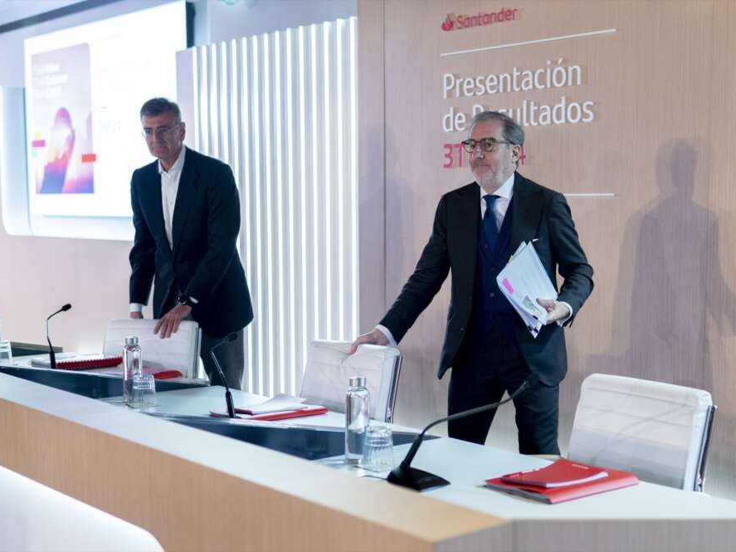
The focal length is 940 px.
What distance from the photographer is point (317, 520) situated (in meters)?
1.41

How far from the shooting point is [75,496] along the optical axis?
197 centimetres

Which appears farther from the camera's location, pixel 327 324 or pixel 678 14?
pixel 327 324

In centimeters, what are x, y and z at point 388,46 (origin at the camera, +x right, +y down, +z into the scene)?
(11, -123, 504)

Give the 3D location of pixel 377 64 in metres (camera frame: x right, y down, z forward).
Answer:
(0.05, -1.15, 5.10)

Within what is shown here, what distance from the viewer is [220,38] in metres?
6.62

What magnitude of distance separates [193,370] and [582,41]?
227cm

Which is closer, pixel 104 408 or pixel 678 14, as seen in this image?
pixel 104 408

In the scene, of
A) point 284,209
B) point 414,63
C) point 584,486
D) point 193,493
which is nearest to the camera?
point 193,493

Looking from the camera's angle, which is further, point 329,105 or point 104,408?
point 329,105

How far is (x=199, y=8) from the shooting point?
682cm

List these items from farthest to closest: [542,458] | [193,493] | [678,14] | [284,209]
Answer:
[284,209] → [678,14] → [542,458] → [193,493]

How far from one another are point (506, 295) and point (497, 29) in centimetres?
190

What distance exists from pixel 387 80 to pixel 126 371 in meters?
2.50

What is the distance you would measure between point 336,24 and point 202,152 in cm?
154

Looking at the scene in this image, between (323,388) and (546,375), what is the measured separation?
33.1 inches

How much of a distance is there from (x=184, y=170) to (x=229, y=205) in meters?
0.29

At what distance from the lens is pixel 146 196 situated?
4.64 m

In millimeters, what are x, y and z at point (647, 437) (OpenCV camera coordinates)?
(774, 448, 2607)

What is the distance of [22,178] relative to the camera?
8673 millimetres

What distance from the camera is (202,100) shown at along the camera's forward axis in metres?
6.45

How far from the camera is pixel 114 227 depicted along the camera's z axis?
7.73m

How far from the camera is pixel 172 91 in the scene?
6854 mm
